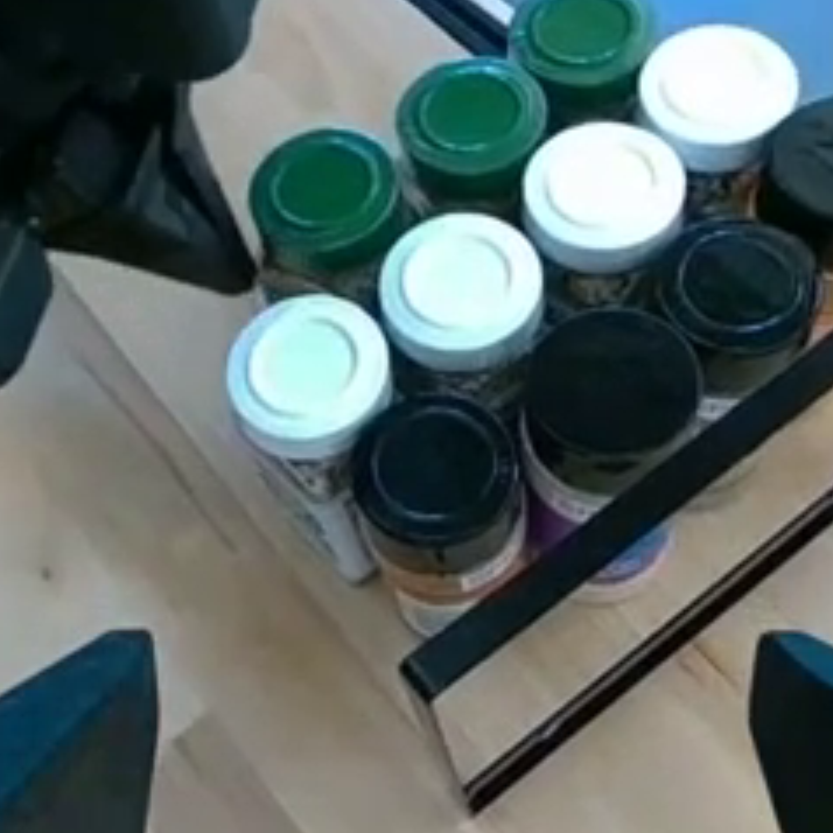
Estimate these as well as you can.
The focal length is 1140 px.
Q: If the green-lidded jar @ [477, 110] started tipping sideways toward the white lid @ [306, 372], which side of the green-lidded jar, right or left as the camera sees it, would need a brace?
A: left
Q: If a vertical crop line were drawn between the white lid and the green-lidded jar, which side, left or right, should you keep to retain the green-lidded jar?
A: right
